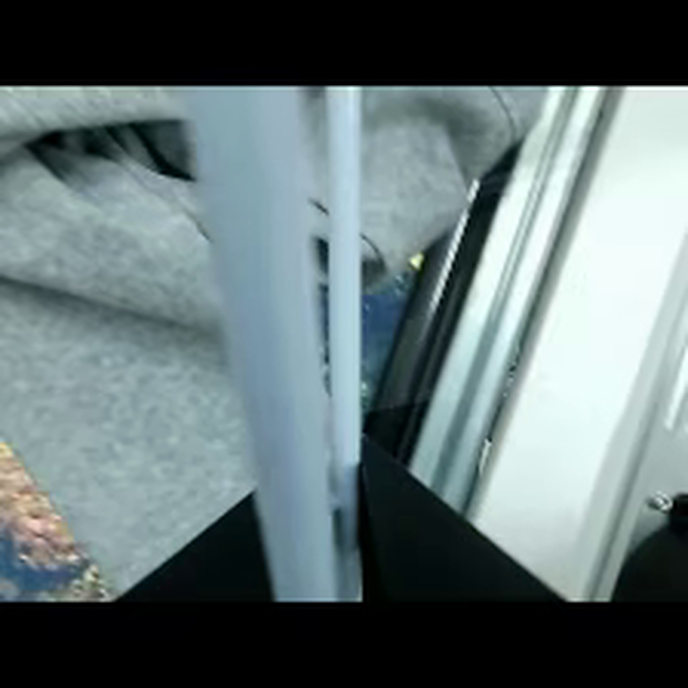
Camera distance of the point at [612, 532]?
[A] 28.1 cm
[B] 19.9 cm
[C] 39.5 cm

C

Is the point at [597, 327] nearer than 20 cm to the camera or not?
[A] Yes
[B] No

B

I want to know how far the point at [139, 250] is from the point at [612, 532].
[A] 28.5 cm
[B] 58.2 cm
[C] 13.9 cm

A

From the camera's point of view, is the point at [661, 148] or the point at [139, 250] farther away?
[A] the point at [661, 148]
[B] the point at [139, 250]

A

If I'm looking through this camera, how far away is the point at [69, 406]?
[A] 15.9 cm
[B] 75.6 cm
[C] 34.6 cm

C

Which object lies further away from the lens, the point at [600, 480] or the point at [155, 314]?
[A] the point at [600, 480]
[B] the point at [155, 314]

A

